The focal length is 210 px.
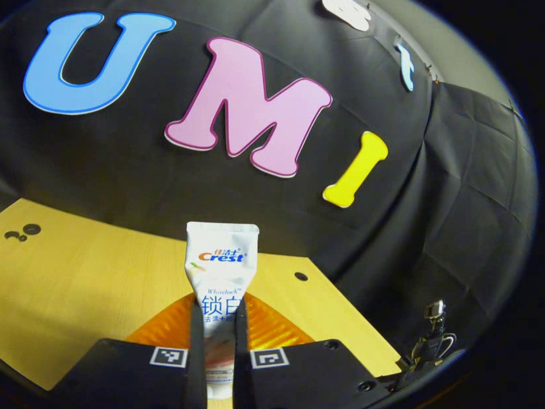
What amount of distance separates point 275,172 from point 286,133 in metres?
0.118

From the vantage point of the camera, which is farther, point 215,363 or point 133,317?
point 133,317

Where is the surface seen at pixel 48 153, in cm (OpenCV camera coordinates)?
(-49.4, -13.9, 25.8)

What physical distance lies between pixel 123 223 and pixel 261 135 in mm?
446

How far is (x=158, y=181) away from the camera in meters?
0.433

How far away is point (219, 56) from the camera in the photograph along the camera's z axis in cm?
32.9

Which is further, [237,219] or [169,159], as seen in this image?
[237,219]

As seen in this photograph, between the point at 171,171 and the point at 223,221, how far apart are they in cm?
22.2

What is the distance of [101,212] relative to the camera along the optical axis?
1.354 feet

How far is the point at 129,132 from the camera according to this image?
0.337m

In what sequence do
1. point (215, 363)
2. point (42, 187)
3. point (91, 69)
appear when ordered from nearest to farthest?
point (215, 363)
point (91, 69)
point (42, 187)

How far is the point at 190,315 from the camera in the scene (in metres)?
0.098

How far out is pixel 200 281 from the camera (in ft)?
0.379

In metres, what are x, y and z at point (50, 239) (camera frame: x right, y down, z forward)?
(-0.498, 0.097, 0.274)

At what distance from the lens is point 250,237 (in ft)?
0.437

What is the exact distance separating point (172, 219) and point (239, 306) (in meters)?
0.466

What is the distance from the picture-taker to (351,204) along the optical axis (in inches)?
29.20

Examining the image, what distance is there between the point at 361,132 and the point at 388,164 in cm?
22.3

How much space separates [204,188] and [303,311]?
0.468 meters

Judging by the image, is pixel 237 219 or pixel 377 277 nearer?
pixel 237 219

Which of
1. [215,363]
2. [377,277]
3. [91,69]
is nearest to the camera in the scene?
[215,363]

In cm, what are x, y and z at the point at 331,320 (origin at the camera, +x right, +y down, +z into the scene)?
(19.8, 38.4, 52.7)

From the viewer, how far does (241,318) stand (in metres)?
0.102
